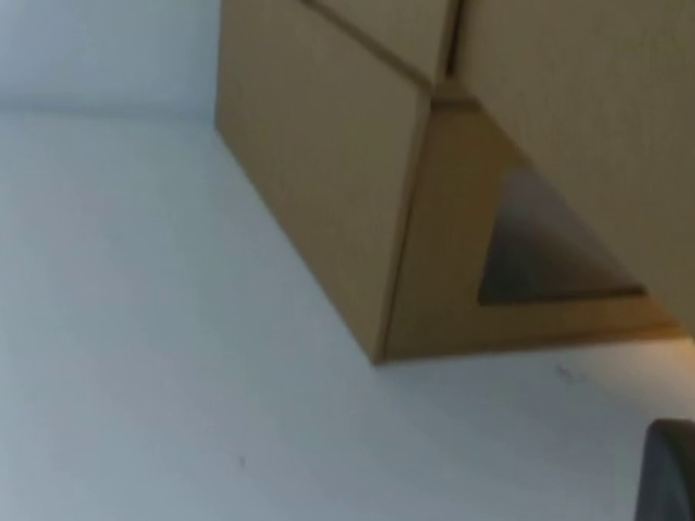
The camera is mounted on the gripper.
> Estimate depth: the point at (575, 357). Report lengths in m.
0.420 m
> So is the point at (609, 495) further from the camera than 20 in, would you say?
no
